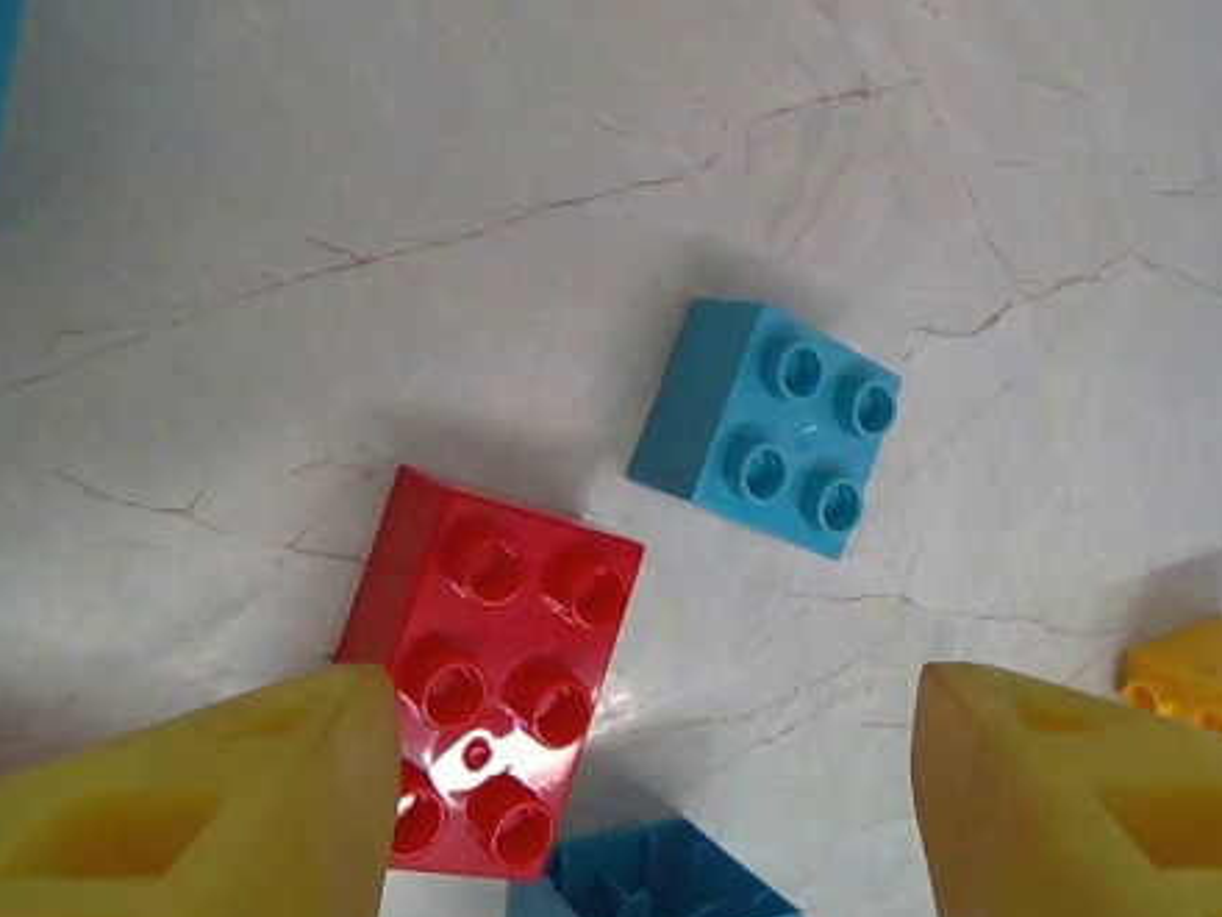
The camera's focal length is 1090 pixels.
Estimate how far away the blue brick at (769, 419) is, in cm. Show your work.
True size ≈ 3.6 cm
Opposite edges: (665, 379), (875, 461)
Apparent size = sqrt((875 - 665)^2 + (461 - 379)^2) = 225 px
Distance from the camera = focal length * true size / apparent size = 1090 * 3.6 / 225 = 17.4 cm
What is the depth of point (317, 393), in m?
0.148
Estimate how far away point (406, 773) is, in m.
0.135
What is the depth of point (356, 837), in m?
0.082
